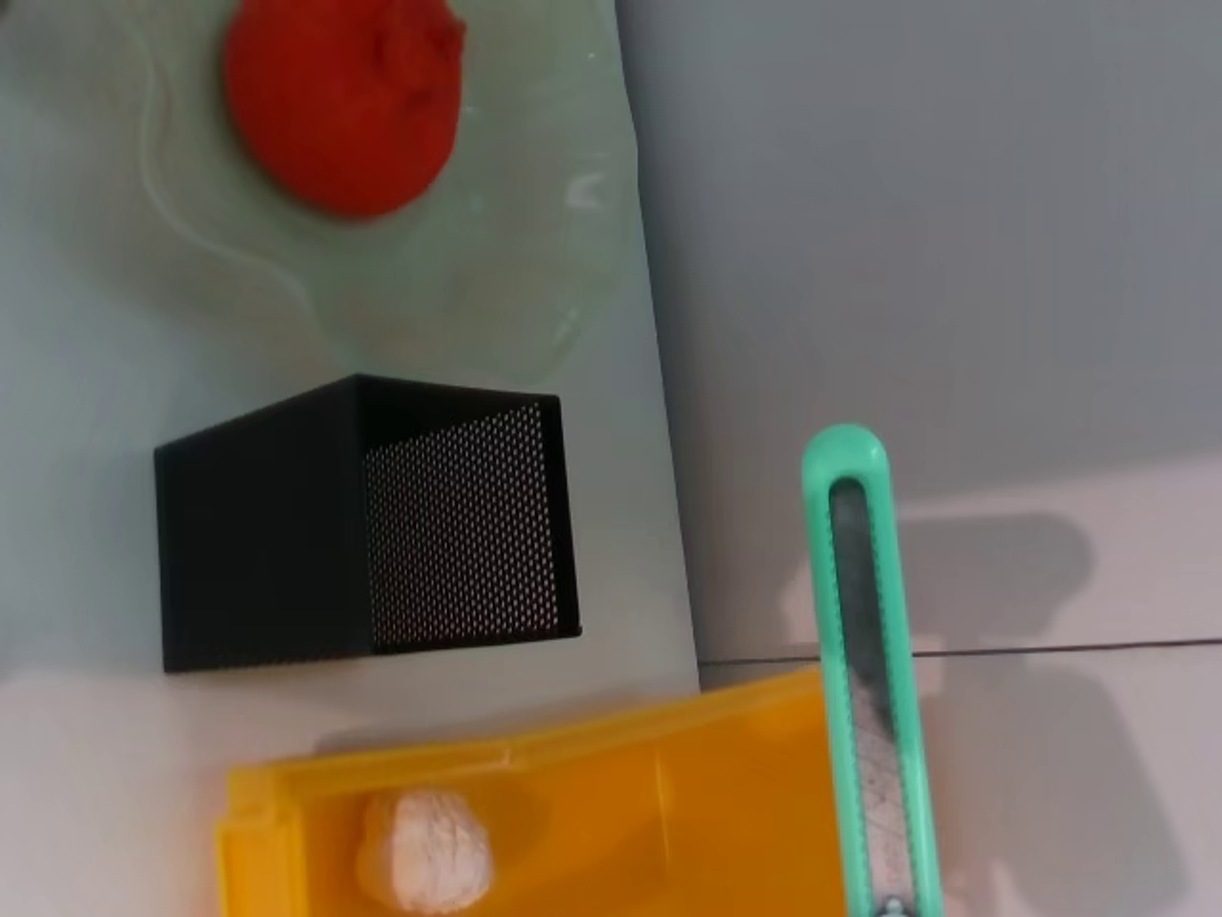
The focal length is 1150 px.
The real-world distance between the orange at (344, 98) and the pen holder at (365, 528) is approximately 16 cm.
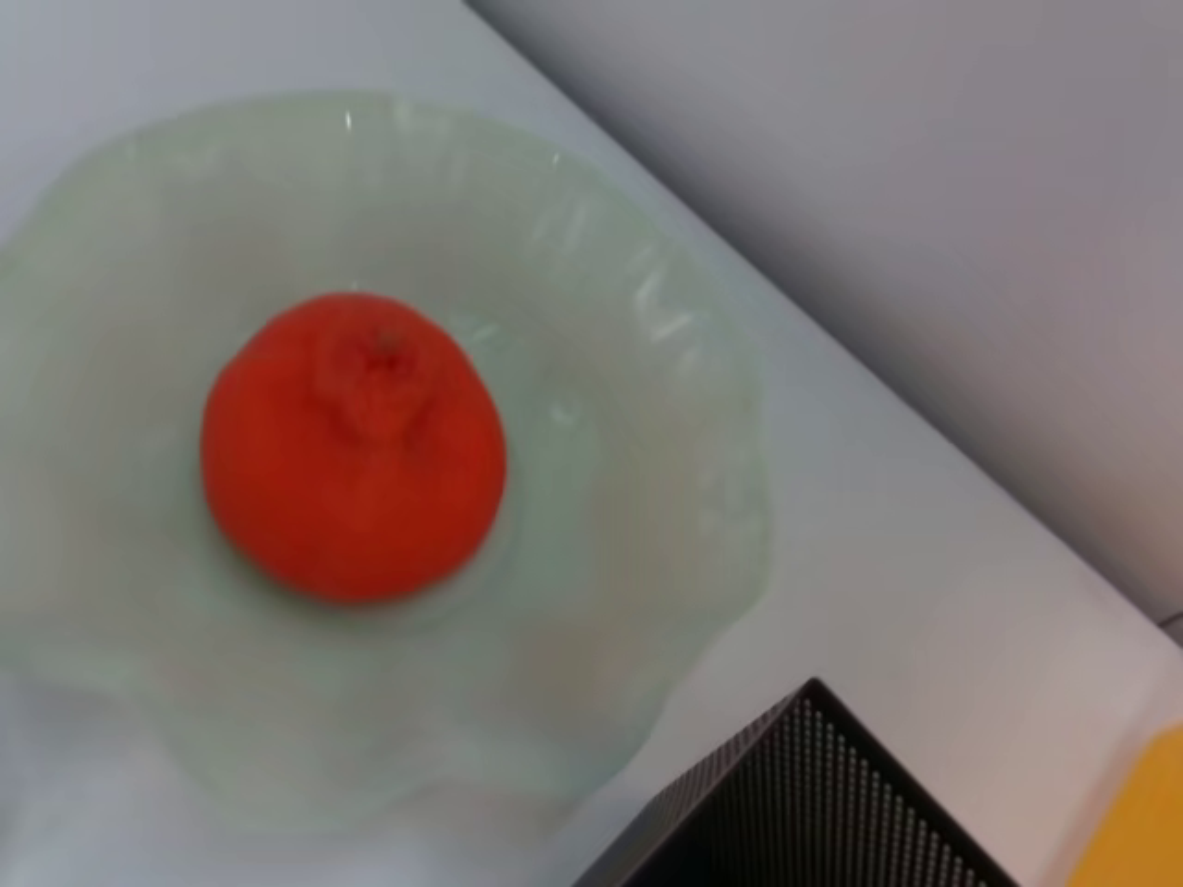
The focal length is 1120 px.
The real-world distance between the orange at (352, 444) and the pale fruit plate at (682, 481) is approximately 11 cm.
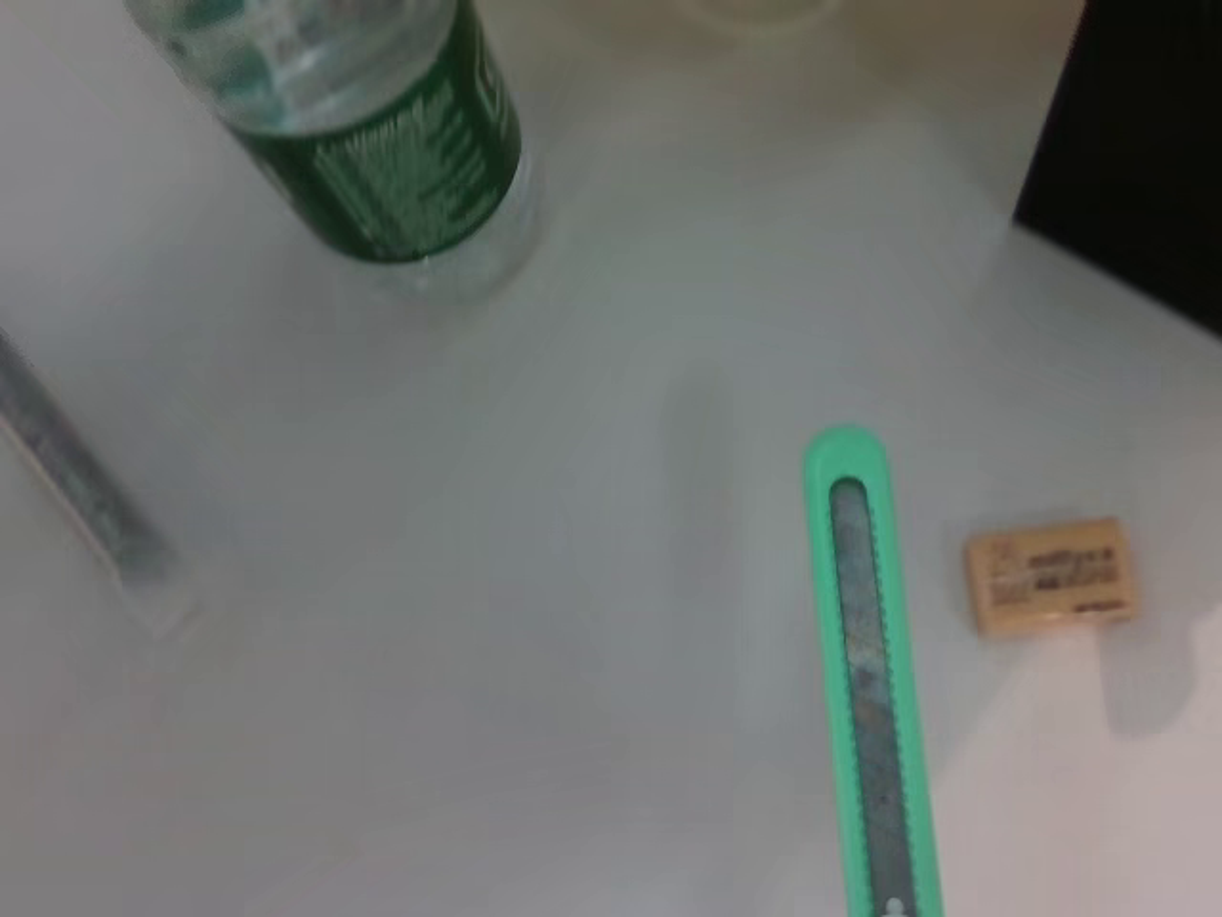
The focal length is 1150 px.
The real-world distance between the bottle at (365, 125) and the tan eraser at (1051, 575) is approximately 17 cm.
